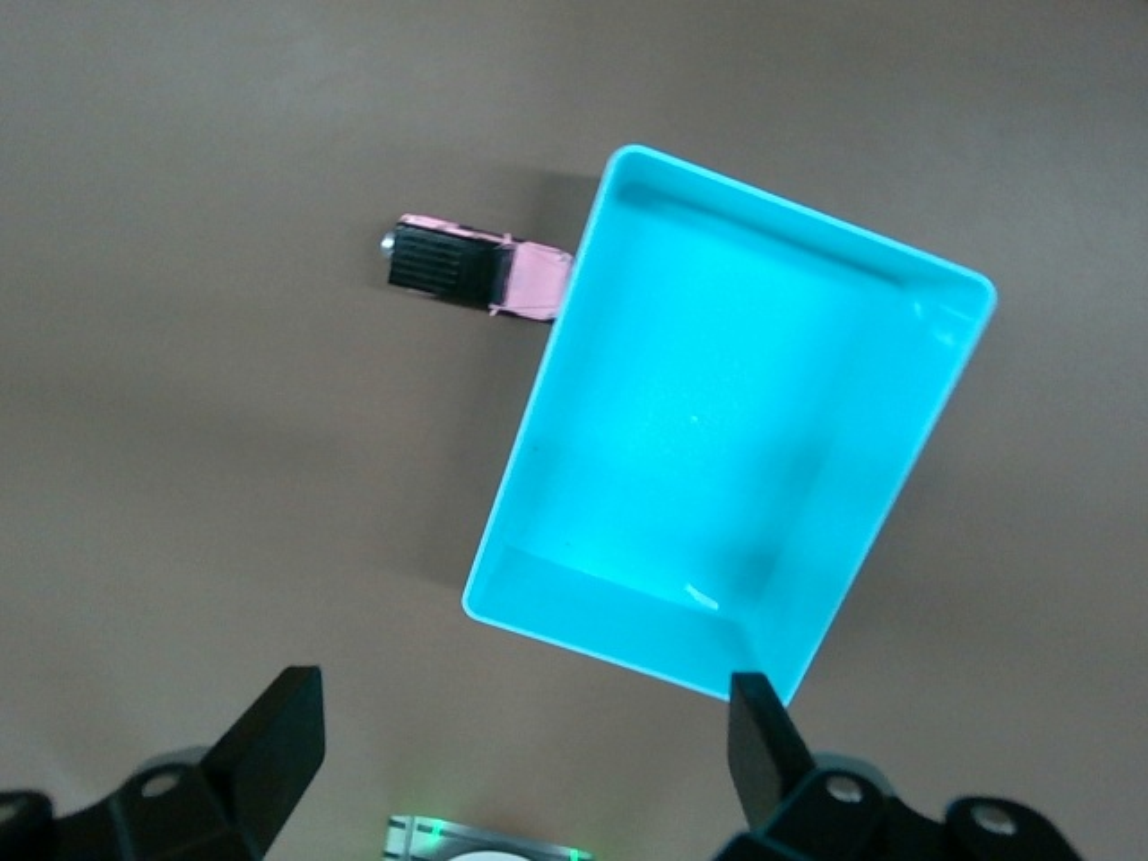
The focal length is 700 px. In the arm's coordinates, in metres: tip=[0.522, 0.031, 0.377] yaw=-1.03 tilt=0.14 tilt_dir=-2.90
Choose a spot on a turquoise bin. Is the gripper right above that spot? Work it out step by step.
Turquoise bin: at (756, 359)
Where the gripper would land: (578, 392)
Offset right in the image ≈ 0.130 m
Offset up in the image ≈ 0.024 m
Image right, in the arm's axes = (cos(yaw), sin(yaw)) = (cos(-1.03), sin(-1.03)) = (0.515, -0.857)
Image up, in the arm's axes = (-sin(yaw), cos(yaw)) = (0.857, 0.515)
Move = offset right × image right + offset up × image up = 0.130 × (0.515, -0.857) + 0.024 × (0.857, 0.515) = (0.088, -0.099) m
Target = tip + move = (0.522, 0.031) + (0.088, -0.099) = (0.610, -0.068) m
Distance to move = √(0.088² + (-0.099)²) = 0.132 m
Lined up (within 0.02 m)? 0.132 ≥ 0.02, so no
